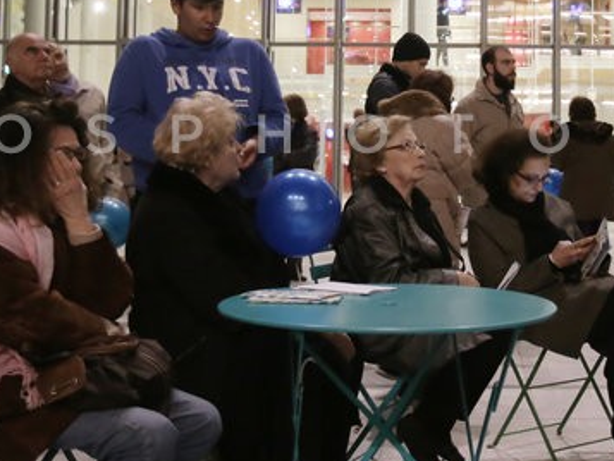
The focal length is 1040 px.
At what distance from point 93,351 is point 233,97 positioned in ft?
5.73

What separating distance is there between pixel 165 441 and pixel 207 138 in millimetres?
947

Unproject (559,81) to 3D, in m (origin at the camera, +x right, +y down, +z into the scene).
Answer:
(3.46, -2.03, 13.85)

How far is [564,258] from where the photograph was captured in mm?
3827

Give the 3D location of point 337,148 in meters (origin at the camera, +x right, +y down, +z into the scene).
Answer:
(0.42, -1.09, 13.91)

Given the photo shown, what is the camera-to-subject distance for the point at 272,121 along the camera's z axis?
4464 millimetres

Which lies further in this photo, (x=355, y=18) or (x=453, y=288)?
(x=355, y=18)

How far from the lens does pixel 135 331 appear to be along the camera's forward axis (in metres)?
3.42

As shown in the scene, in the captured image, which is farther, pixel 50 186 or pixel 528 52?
pixel 528 52

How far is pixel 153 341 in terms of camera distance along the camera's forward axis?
3047 millimetres

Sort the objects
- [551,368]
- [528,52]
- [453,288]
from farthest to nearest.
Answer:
[528,52] > [551,368] > [453,288]

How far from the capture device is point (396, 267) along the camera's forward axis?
3755mm

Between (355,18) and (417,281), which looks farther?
(355,18)

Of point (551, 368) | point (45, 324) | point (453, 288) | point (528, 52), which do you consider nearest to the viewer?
point (45, 324)

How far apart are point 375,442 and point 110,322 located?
88 centimetres

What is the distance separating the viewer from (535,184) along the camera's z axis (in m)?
4.19

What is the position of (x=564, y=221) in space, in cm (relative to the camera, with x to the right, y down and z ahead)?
(110, -4, 437)

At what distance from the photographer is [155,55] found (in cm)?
421

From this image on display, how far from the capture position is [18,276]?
8.81 feet

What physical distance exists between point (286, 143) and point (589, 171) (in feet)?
13.4

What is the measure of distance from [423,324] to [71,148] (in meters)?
1.11

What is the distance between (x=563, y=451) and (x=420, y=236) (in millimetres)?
1260

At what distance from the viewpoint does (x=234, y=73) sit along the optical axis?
429 centimetres
